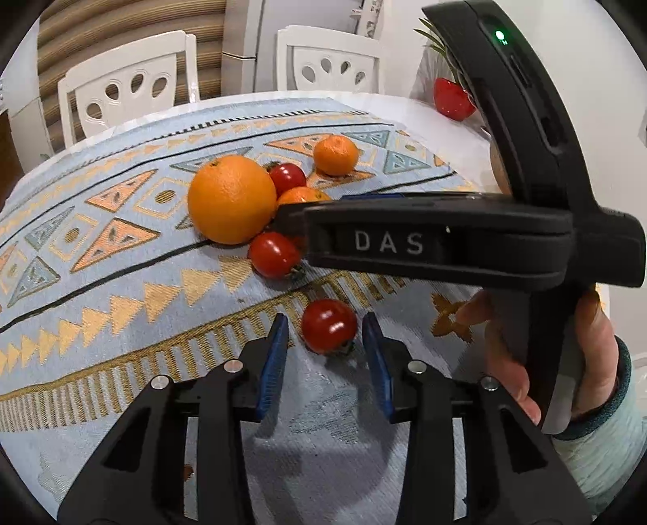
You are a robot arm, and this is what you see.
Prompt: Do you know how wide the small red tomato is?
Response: The small red tomato: about 0.029 meters.

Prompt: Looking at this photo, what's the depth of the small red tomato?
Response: I'd estimate 0.117 meters.

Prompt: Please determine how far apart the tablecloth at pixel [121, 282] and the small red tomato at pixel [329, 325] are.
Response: Just about 0.138 meters.

